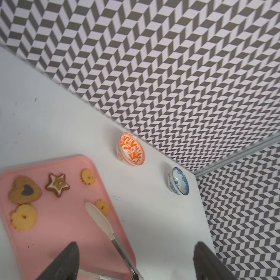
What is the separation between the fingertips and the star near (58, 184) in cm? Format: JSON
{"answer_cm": 31.3}
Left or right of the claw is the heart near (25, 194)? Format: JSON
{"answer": "left"}
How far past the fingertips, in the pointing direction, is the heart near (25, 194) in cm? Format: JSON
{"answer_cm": 18.2}
